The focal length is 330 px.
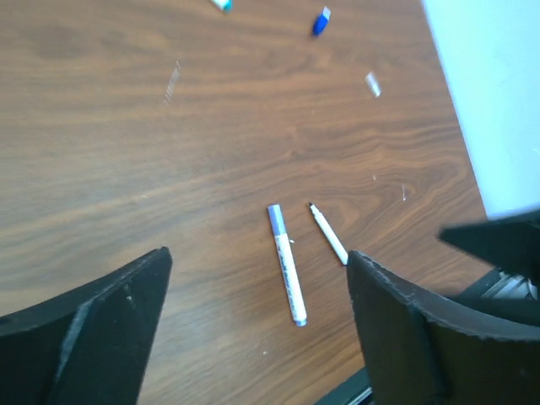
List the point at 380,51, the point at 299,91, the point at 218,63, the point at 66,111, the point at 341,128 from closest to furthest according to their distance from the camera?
the point at 66,111, the point at 218,63, the point at 299,91, the point at 341,128, the point at 380,51

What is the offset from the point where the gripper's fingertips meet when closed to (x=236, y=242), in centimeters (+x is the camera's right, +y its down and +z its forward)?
(-2.8, 1.1, 16.3)

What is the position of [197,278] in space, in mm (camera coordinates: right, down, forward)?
(-68, 63, 285)

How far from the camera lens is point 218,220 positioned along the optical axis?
12.00 inches

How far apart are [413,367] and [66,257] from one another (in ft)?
0.791

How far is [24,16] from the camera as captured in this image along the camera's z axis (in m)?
0.249

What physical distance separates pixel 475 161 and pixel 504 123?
0.083 meters

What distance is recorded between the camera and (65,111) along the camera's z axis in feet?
0.827

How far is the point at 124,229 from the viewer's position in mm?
260

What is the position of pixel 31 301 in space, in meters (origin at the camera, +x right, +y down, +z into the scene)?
(-0.165, 0.065, 0.220)

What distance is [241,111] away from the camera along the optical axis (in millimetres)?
341

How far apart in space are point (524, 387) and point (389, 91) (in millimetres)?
504

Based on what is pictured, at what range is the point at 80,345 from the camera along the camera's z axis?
80 millimetres

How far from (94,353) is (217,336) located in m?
0.212

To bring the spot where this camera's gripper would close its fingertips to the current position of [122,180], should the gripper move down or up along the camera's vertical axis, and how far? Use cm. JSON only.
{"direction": "up", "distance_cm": 4.4}

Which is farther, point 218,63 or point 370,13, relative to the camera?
point 370,13

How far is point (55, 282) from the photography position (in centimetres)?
22.9

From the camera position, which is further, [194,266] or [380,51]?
[380,51]

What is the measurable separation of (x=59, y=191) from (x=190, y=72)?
0.528 ft

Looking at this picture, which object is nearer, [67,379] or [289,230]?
[67,379]

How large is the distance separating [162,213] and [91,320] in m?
0.201

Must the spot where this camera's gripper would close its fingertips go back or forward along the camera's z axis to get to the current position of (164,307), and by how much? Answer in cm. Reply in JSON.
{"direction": "forward", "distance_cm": 11.8}

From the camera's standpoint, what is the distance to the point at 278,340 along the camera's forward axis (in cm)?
31.6

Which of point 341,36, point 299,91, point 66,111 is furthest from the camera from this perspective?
point 341,36

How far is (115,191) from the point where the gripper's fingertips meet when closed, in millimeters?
169

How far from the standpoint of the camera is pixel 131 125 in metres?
0.278

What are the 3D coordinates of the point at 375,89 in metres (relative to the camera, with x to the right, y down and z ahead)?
(0.146, -0.168, 0.474)
